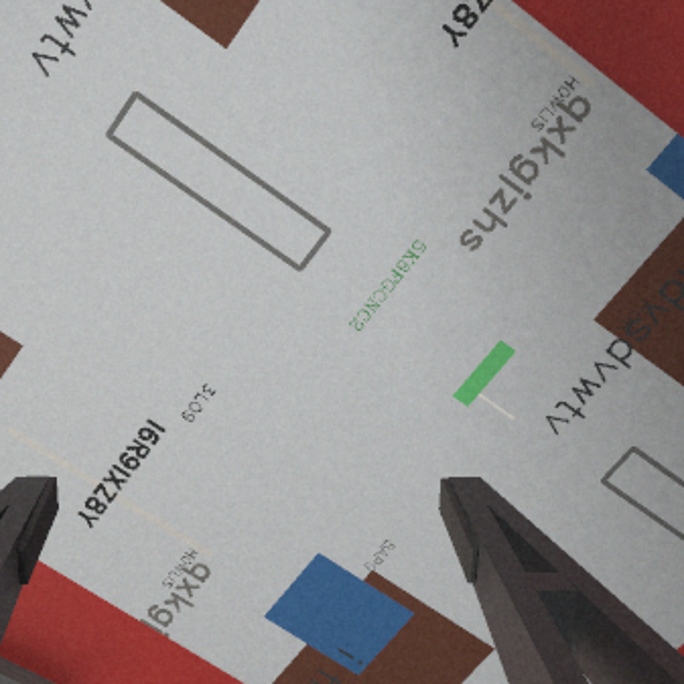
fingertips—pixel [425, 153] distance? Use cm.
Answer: Approximately 12.6 centimeters.
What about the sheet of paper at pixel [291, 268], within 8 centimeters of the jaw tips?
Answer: no
